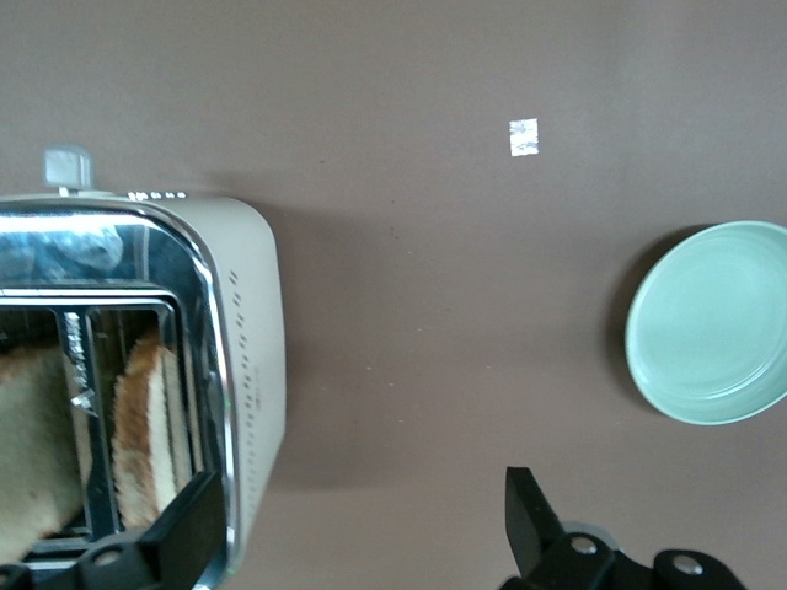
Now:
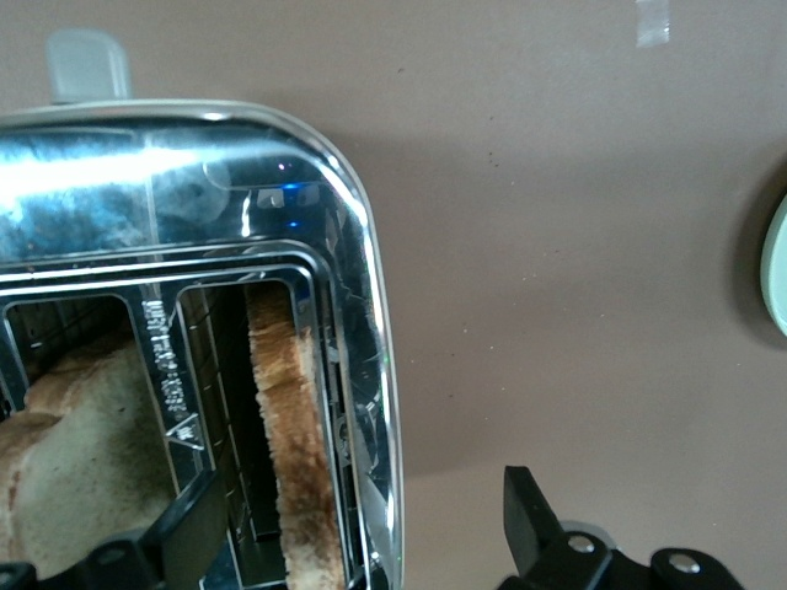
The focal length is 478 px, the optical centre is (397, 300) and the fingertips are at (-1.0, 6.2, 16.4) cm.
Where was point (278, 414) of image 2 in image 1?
[127, 391]
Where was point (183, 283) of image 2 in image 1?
[92, 306]
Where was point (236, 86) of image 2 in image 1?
[199, 167]
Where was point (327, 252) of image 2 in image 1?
[181, 295]
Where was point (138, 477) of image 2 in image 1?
[56, 433]
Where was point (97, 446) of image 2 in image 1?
[27, 405]
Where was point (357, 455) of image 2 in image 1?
[194, 426]
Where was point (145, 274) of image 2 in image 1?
[68, 299]
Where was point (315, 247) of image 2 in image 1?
[173, 291]
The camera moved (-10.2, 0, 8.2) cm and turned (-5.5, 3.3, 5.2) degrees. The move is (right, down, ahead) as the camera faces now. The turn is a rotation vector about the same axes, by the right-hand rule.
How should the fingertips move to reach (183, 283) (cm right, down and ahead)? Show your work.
Match in image 1: (92, 306)
Lens distortion: small
With the camera's turn undone = (92, 306) rotated by (5.5, -3.3, -5.2) degrees = (51, 289)
Shift in x = 51 - 183 = -132 px
Pixels from centre = 51 - 397 = -346 px
Depth = (focal length * move right - pixels from centre * move ahead) / shift = (478 * (-10.2) - (-346) * 8.2) / (-132) = (-4875.6 - (-2837.2)) / (-132) = -2038.4 / (-132) = 15.4 cm
Right of the camera = (x - centre x) * depth / focal length = (183 - 397) * 15.4 / 478 = -6.9 cm
Down from the camera = (y - centre y) * depth / focal length = (283 - 300) * 15.4 / 478 = -0.5 cm
Offset = (right, down, depth) - fingertips = (-6.9, -0.5, 15.4) - (-1.0, 6.2, 16.4) = (-5.9, -6.7, -1.0) cm
Is that point where the fingertips would close? no
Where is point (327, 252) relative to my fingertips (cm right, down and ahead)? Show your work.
Match in image 1: (181, 295)
Lens distortion: small
With the camera's turn undone = (181, 295) rotated by (5.5, -3.3, -5.2) degrees = (144, 270)
Shift in x = 144 - 327 = -183 px
Pixels from centre = 144 - 397 = -253 px
Depth = (focal length * move right - pixels from centre * move ahead) / shift = (478 * (-10.2) - (-253) * 8.2) / (-183) = (-4875.6 - (-2074.6)) / (-183) = -2801 / (-183) = 15.3 cm
Right of the camera = (x - centre x) * depth / focal length = (327 - 397) * 15.3 / 478 = -2.2 cm
Down from the camera = (y - centre y) * depth / focal length = (252 - 300) * 15.3 / 478 = -1.5 cm
Offset = (right, down, depth) - fingertips = (-2.2, -1.5, 15.3) - (-1.0, 6.2, 16.4) = (-1.2, -7.7, -1.1) cm
Is that point where the fingertips would close? no
